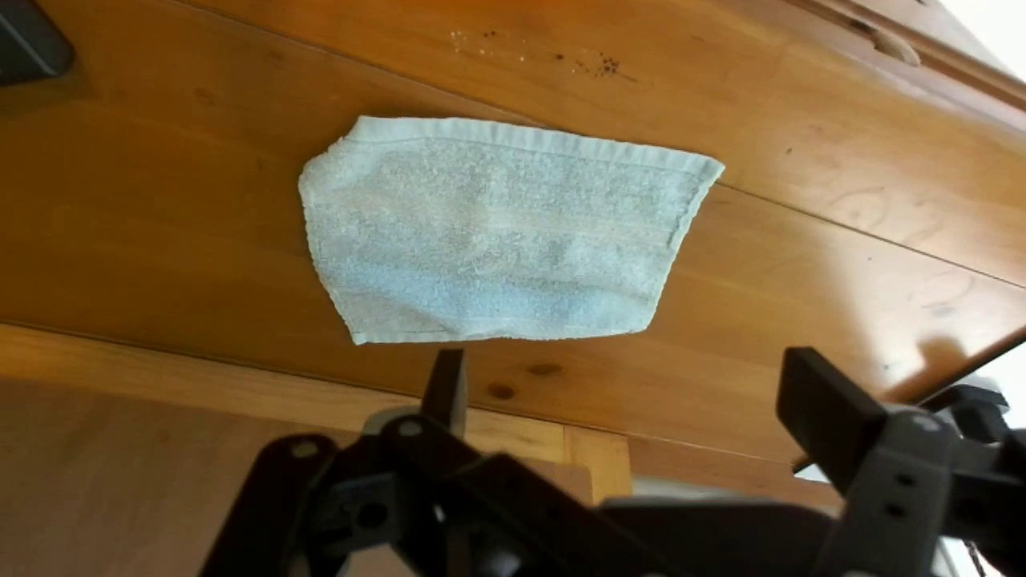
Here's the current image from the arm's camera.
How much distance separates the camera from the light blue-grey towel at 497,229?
38 centimetres
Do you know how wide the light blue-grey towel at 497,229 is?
24 centimetres
